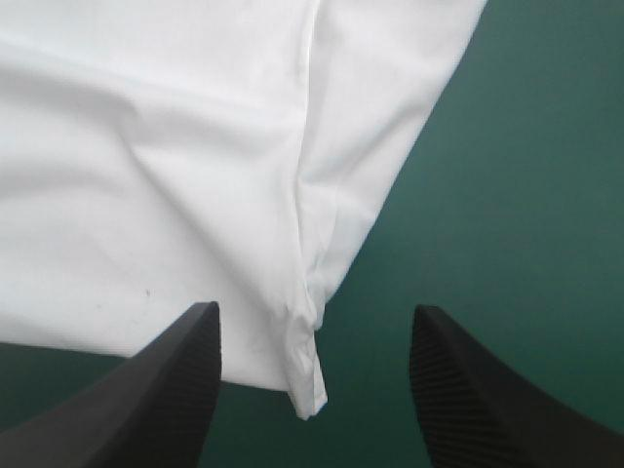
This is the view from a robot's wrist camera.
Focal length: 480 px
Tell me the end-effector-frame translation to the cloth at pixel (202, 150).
Left 61 millimetres / up 12 millimetres / forward 153 millimetres.
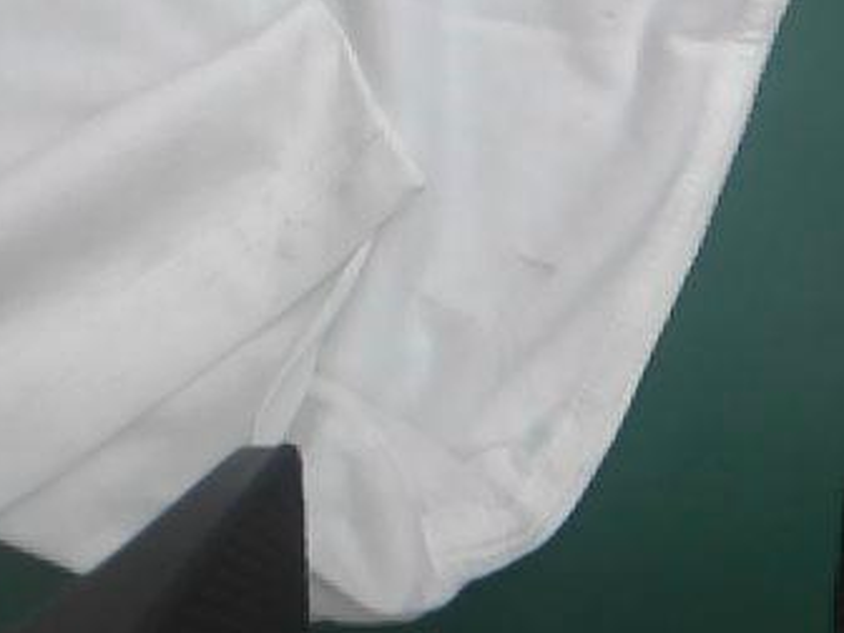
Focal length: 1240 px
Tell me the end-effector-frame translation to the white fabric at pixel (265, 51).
Left 60 millimetres / up 16 millimetres / forward 138 millimetres.
